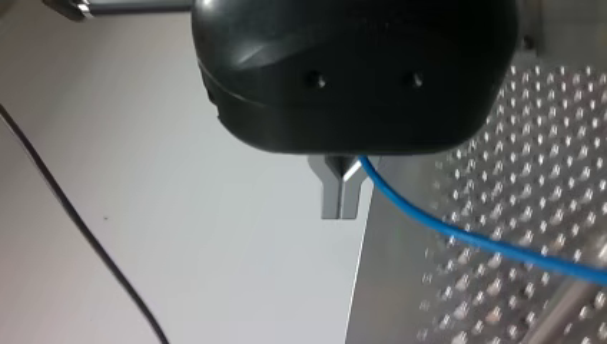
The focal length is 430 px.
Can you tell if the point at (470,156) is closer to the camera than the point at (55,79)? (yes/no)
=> yes
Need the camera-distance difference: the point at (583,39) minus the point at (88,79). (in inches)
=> roughly -54.6 inches
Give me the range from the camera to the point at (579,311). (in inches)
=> roughly 10.8 inches
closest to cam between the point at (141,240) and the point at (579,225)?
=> the point at (579,225)
